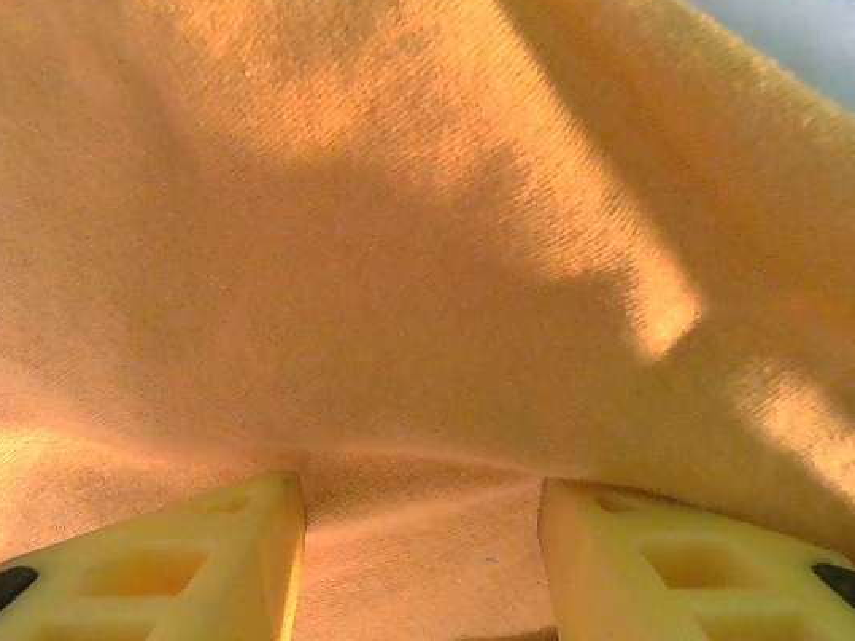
- gripper translation to the orange cloth near (393, 196) (m; count right and up and forward as positive): [-0.004, 0.046, 0.005]
